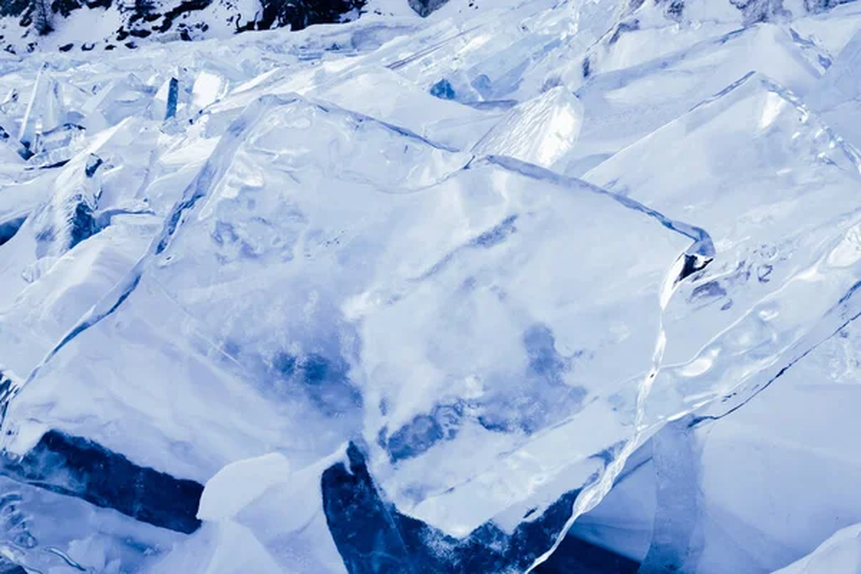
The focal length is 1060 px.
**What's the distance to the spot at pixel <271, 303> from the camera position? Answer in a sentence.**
Its depth is about 2.44 meters.

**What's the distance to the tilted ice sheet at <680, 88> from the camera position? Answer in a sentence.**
Its depth is about 3.57 meters.

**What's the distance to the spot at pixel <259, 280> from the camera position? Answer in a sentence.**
Its depth is about 2.47 meters.

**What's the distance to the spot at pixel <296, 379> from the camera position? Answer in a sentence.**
Its depth is about 2.40 meters.

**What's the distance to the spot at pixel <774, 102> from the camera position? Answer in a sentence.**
Its depth is about 2.59 meters.

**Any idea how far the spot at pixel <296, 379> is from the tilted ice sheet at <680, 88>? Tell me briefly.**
Around 1.87 meters.

